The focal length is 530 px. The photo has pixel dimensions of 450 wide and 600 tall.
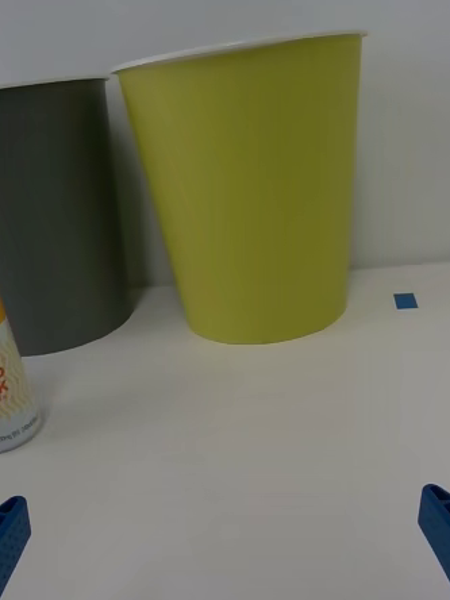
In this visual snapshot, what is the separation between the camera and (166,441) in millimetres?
349

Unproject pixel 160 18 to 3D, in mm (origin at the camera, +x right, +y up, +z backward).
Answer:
(-62, 267, -530)

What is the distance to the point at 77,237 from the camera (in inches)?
19.03

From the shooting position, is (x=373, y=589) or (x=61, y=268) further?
(x=61, y=268)

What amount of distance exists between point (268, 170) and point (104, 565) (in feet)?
0.94

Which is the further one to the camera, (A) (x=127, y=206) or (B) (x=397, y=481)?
(A) (x=127, y=206)

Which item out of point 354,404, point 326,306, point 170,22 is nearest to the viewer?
point 354,404

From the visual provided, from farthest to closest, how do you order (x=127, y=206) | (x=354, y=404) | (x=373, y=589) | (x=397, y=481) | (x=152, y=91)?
(x=127, y=206), (x=152, y=91), (x=354, y=404), (x=397, y=481), (x=373, y=589)

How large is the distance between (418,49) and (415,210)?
0.502 ft

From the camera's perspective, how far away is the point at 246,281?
44.2 centimetres

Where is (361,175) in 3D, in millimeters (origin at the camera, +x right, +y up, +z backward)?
(143, 130, -569)

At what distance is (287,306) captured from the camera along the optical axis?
45.2 centimetres

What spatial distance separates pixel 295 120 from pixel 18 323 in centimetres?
30.3

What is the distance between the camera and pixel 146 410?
39.0 centimetres

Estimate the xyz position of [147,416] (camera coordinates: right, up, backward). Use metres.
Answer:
(-0.056, -0.085, -0.380)

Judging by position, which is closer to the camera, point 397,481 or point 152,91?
point 397,481

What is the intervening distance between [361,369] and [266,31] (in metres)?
0.33

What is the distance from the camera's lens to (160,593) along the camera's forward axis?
23.5 centimetres

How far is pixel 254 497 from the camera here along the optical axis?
0.942 feet

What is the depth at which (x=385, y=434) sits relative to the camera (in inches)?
12.80

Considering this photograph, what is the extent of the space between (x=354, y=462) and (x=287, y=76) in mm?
261

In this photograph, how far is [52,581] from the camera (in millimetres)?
250

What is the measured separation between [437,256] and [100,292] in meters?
0.37
